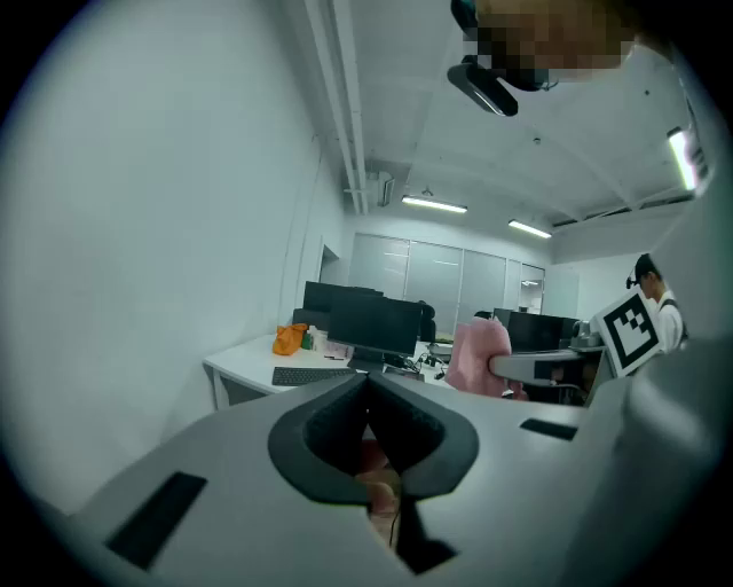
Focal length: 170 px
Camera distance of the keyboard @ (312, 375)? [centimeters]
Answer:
76.4 cm.
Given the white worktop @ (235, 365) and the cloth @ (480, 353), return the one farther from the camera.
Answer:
The white worktop.
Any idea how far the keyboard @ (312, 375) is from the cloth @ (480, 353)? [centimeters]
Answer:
77.7 cm.
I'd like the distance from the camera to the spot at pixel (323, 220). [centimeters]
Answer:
232.3 cm.
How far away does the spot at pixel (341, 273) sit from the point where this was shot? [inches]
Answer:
144.1 in.
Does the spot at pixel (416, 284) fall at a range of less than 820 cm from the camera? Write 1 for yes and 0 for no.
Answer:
1
